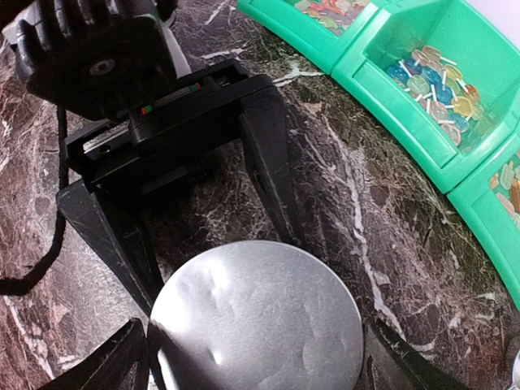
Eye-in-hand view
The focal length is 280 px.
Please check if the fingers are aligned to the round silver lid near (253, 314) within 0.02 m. yes
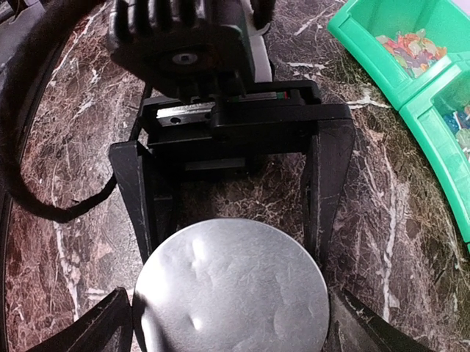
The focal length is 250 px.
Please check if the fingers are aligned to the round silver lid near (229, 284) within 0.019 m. yes
